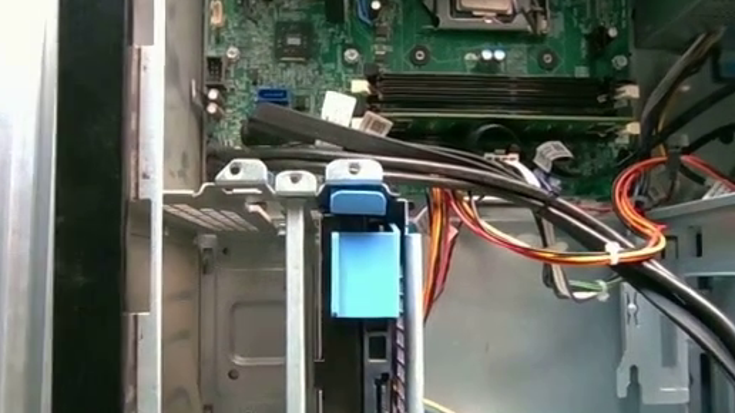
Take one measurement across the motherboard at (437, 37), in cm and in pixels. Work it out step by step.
Actual size ≈ 24.3 cm
Opposite edges: (207, 37), (628, 37)
Size in the image = 628 − 207 = 421 px
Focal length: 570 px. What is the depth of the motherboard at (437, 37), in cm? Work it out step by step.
Distance from the camera = focal length × actual size / size in the image = 570 × 24.3 / 421 = 32.9 cm
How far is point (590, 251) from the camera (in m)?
0.25
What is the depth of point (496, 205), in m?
0.33
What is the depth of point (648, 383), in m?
0.28
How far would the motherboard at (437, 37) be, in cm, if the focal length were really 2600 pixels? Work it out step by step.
Distance from the camera = focal length × actual size / size in the image = 2600 × 24.3 / 421 = 150.1 cm
